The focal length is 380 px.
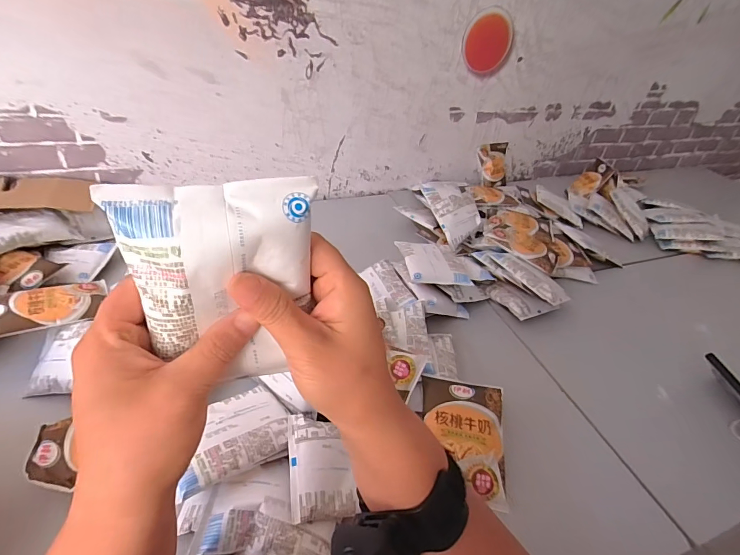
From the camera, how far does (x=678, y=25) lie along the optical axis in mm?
977

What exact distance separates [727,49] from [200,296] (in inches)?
61.68

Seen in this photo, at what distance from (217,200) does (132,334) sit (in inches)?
3.30

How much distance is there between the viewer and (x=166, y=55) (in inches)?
25.60

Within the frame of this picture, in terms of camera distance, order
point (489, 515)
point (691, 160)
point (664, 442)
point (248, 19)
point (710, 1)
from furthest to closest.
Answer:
point (691, 160)
point (710, 1)
point (248, 19)
point (664, 442)
point (489, 515)

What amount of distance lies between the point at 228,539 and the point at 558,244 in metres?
0.699

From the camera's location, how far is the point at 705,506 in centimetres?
50.0

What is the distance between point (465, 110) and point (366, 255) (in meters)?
0.457

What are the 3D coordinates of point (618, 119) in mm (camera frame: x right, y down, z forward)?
(725, -461, 1113)

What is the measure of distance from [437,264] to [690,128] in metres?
1.214

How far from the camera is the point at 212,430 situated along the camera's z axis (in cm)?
37.4

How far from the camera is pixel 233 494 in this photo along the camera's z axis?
0.348 meters

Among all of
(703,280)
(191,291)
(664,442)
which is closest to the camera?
(191,291)

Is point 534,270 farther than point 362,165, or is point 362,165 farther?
point 362,165

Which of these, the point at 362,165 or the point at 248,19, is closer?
the point at 248,19

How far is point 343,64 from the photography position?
0.755m

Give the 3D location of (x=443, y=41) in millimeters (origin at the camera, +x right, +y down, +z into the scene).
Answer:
(153, -490, 793)

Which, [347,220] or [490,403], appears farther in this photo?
[347,220]

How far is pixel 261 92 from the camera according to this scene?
0.733m

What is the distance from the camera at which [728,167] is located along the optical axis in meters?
1.437

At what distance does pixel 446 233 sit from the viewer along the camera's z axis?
0.708m

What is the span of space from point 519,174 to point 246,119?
75.8 cm

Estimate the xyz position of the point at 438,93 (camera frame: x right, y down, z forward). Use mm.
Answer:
(153, -414, 861)
